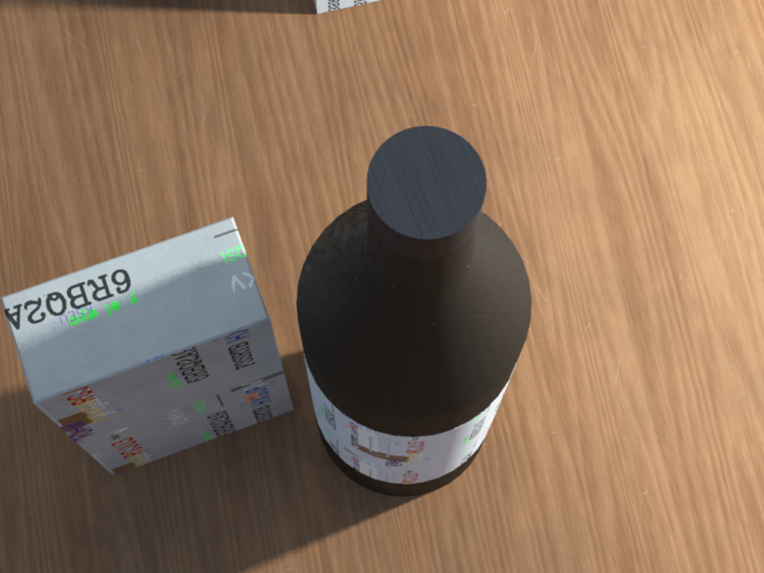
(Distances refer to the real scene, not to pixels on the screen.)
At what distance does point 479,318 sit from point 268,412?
0.220 metres

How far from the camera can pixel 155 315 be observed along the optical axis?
51.2 cm

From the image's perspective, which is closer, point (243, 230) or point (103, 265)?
point (103, 265)

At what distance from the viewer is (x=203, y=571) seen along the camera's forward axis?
649 mm

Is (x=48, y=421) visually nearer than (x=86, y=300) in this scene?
No

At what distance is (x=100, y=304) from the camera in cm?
51.3

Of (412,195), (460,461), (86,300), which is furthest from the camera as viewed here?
(460,461)

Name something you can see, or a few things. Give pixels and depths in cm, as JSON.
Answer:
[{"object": "bottle", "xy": [412, 318], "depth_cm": 43.9}]

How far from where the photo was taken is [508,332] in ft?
1.549

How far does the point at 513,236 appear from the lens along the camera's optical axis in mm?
690

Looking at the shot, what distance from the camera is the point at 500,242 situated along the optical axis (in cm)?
47.6

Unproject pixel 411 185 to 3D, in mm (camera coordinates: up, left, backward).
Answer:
(25, -7, -378)

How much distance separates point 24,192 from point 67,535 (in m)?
0.159

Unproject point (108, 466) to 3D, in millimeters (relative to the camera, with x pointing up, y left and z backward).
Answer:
(-76, 115, -638)

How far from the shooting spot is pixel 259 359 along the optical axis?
56.0 centimetres

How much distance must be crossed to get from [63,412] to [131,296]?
51 mm

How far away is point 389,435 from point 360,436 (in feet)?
0.079

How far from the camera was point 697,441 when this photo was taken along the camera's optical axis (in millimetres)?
665
